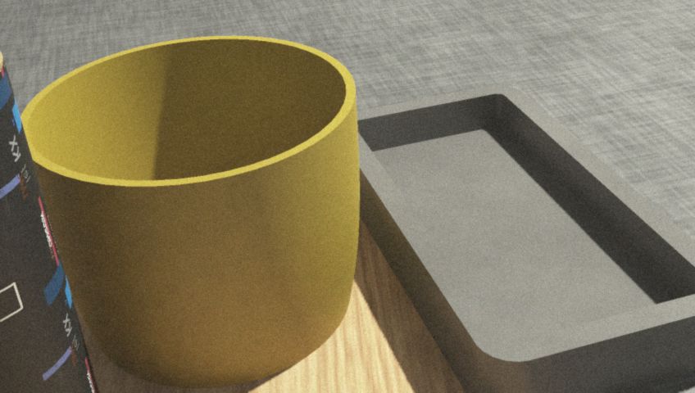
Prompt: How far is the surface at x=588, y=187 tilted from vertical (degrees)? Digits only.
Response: 0

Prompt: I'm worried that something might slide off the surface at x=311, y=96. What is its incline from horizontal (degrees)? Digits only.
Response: 90

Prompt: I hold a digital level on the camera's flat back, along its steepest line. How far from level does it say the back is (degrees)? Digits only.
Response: 58

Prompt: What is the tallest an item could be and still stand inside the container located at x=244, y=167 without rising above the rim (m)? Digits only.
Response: 0.080

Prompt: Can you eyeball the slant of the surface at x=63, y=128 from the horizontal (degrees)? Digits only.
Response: 90

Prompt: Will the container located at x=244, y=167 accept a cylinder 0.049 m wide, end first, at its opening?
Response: yes

